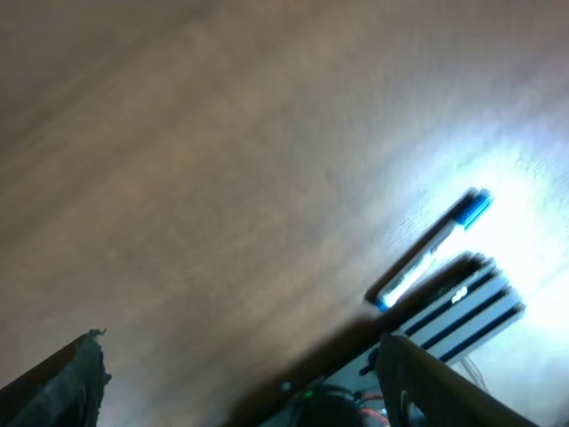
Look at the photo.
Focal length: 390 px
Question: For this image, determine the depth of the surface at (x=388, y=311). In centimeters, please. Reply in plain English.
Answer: Measured from the camera, the surface at (x=388, y=311) is 37.1 cm away.

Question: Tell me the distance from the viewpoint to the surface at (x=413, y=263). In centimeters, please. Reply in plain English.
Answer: The surface at (x=413, y=263) lies at roughly 36.2 cm from the camera.

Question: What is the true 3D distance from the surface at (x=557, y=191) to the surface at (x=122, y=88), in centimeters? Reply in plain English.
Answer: The actual distance between the surface at (x=557, y=191) and the surface at (x=122, y=88) is close to 40.4 cm.

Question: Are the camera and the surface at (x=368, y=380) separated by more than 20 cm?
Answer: Yes

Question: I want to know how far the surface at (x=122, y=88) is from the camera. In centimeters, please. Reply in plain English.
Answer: Relative to the camera, the surface at (x=122, y=88) sits at a depth of 32.5 cm.

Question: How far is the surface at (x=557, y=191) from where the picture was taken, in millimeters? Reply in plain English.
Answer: From the lens, the surface at (x=557, y=191) is about 376 mm away.

